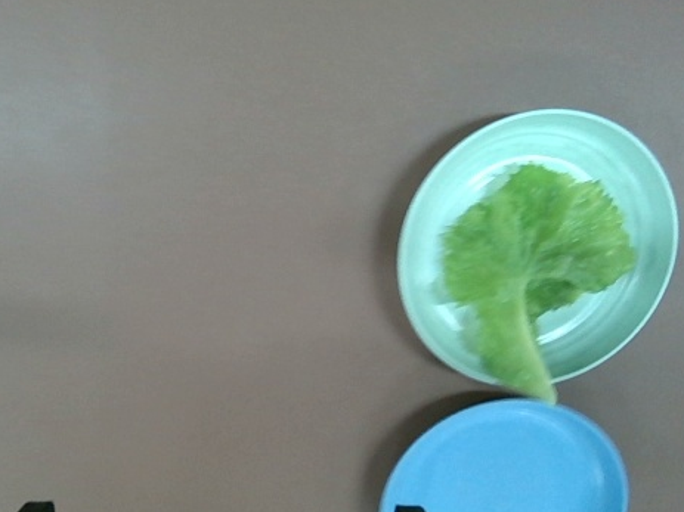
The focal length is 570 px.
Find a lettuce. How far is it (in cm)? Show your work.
Position in the image: (529, 256)
Endpoints: (479, 353), (576, 180)
Size in pixels = sqrt((576 - 479)^2 + (353 - 180)^2) = 198 px
Actual size: about 14.0 cm
Depth = focal length * actual size / size in pixels = 570 * 14.0 / 198 = 40.3 cm
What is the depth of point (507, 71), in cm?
39.8
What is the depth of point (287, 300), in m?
0.440
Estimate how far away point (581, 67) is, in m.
0.397
